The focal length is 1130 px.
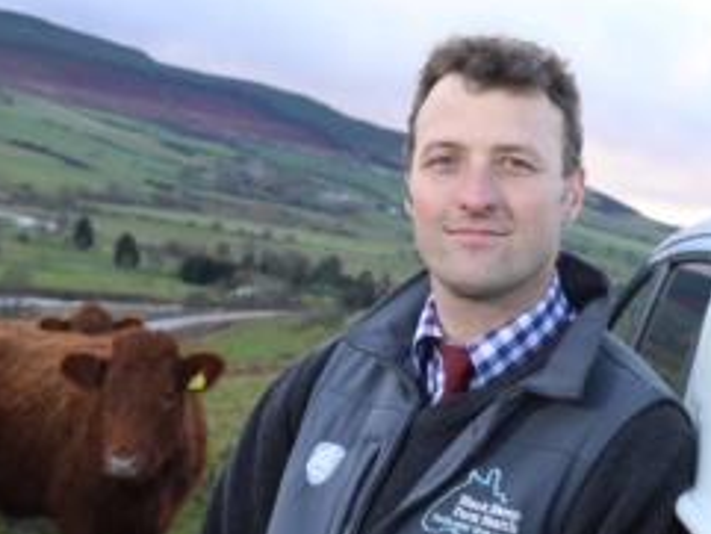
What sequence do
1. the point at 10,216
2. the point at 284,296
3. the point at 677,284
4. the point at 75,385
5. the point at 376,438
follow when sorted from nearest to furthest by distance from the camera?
1. the point at 376,438
2. the point at 677,284
3. the point at 75,385
4. the point at 284,296
5. the point at 10,216

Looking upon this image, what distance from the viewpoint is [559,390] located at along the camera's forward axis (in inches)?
74.8

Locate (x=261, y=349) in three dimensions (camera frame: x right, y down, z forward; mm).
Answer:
(-2327, 2086, 28652)

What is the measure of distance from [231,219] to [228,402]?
2244 inches

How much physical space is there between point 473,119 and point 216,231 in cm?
6274

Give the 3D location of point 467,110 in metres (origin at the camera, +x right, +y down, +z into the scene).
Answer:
(0.23, -0.31, 2.26)

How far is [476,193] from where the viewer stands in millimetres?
2202

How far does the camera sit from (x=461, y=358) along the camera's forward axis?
7.30 feet

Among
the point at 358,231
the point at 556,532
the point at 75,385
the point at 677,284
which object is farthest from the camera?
the point at 358,231

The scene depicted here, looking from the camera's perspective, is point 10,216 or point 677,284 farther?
point 10,216

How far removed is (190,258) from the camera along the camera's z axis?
168 feet

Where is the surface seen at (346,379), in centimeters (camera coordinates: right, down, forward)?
(-2, 24, 237)

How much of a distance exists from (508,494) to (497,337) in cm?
43

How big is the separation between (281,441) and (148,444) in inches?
161

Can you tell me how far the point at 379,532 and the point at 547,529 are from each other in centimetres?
30

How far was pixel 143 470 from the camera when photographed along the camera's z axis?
6383 millimetres

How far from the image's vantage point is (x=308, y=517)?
212 centimetres

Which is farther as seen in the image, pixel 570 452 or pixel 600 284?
pixel 600 284

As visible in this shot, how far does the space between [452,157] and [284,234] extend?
64624 mm

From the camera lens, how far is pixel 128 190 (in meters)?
77.9

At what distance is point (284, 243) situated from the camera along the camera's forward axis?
2396 inches

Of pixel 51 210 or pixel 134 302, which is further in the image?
pixel 51 210

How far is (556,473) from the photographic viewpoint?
1.83 metres
